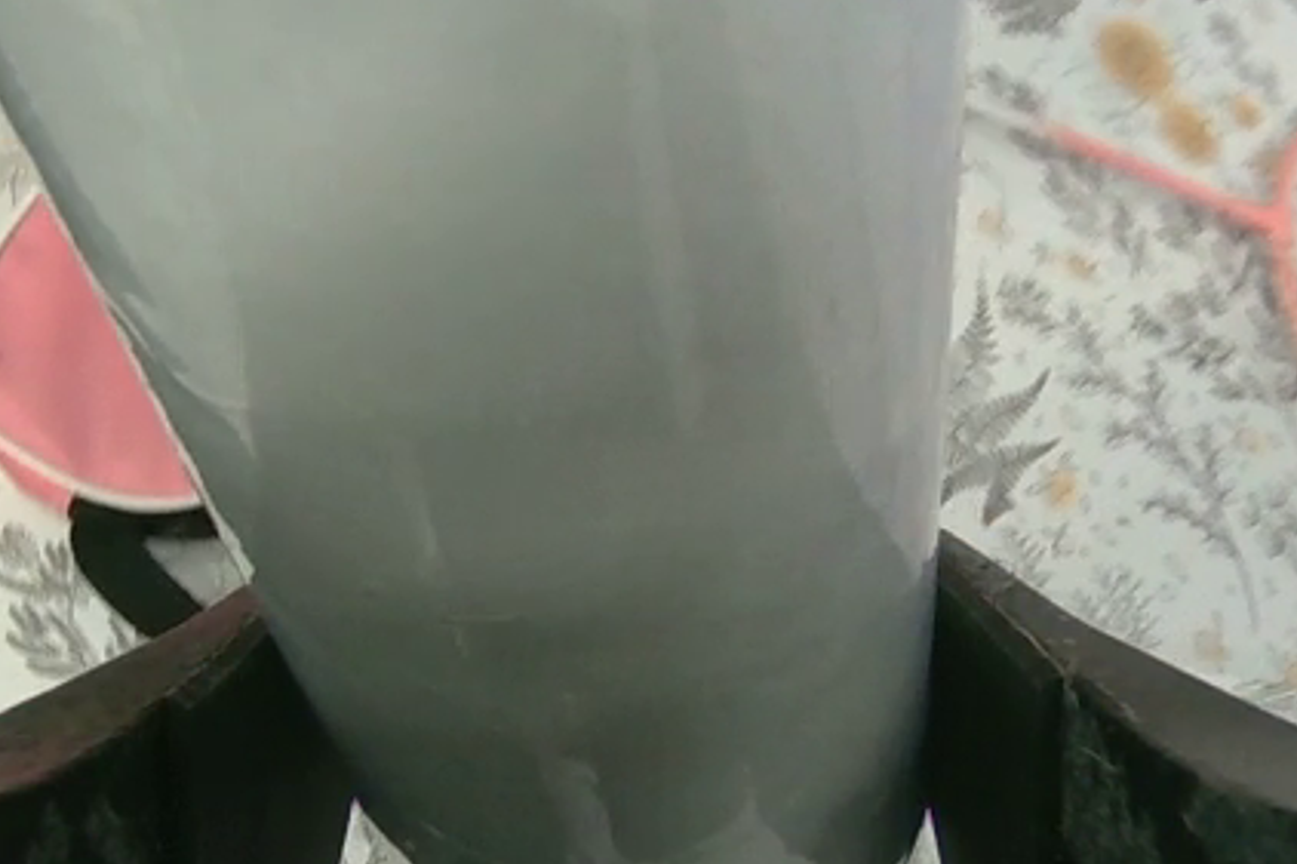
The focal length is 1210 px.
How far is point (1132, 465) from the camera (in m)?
0.455
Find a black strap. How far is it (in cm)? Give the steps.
Position in the image: (118, 561)
Opposite edges: (134, 625), (143, 514)
Size in pixels = sqrt((143 - 134)**2 + (625 - 514)**2) = 111 px
Actual size ~ 3.1 cm
Depth = focal length * actual size / size in pixels = 1210 * 3.1 / 111 = 33.8 cm
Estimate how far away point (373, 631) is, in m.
0.086
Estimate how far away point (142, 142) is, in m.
0.063
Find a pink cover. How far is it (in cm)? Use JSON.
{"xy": [50, 388], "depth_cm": 32.7}
